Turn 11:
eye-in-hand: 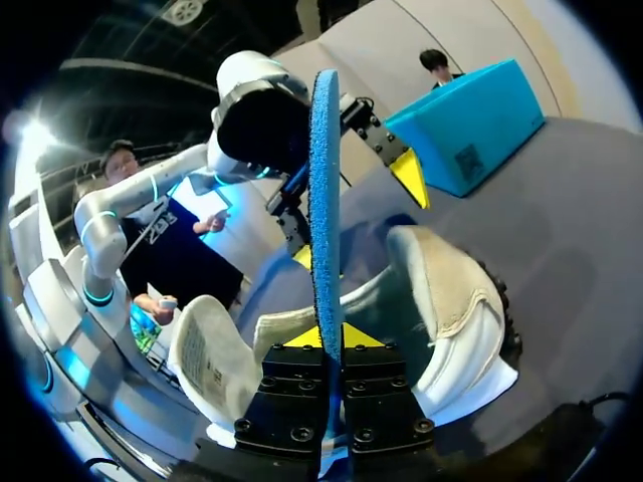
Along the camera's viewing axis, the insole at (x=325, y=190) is 70mm out.
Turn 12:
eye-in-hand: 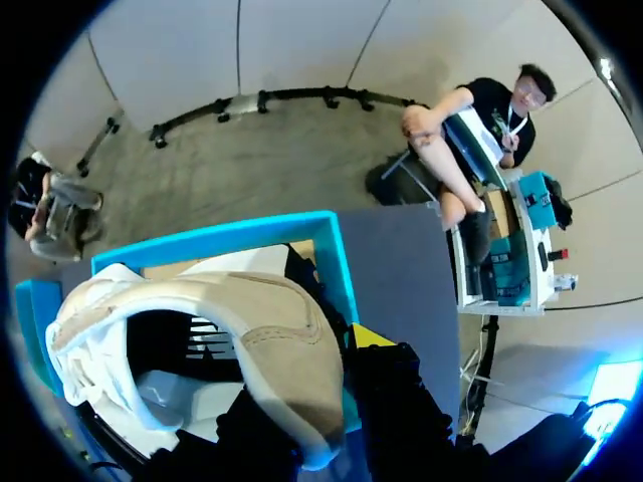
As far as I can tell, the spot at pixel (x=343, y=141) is 1358mm from the camera.
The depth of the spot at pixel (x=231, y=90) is 1015mm.
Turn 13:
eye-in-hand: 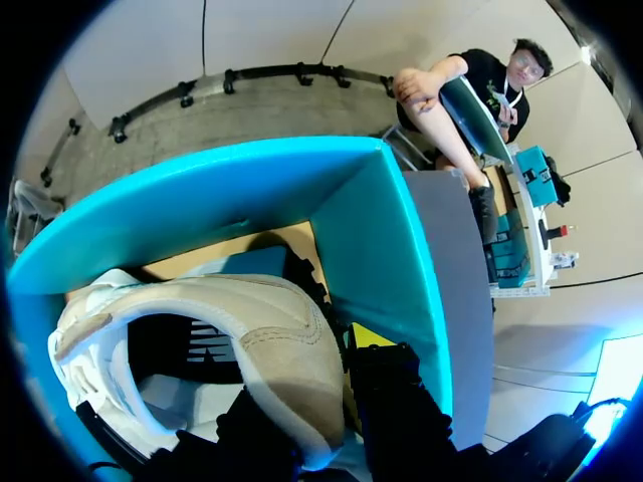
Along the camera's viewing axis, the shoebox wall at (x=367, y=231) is 122mm out.
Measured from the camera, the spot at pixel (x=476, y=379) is 297mm away.
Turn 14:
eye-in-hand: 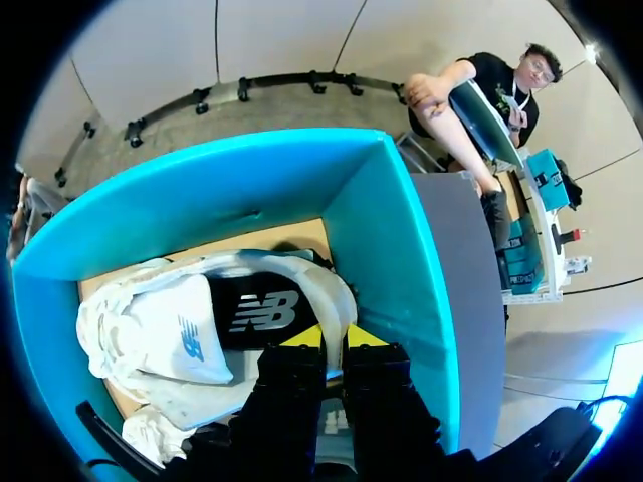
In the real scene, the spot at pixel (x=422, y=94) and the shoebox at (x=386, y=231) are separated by 628mm, point to point.
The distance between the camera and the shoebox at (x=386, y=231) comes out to 118mm.
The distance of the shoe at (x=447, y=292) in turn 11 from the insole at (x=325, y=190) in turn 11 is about 54mm.
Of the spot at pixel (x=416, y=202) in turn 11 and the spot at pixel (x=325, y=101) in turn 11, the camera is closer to the spot at pixel (x=325, y=101) in turn 11.
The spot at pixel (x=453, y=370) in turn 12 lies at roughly 421mm from the camera.
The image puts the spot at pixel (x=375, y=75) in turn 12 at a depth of 1230mm.
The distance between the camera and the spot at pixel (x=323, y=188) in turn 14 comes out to 146mm.
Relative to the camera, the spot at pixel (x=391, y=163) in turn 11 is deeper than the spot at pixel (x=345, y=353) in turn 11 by 46mm.
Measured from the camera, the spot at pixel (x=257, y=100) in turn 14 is 1083mm away.
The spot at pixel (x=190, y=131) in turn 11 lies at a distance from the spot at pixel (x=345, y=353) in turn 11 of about 5535mm.
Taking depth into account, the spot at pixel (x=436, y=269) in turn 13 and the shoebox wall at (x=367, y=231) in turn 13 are 212mm apart.
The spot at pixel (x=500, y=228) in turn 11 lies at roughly 180mm from the camera.
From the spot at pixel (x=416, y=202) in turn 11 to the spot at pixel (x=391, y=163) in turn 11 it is 30mm.
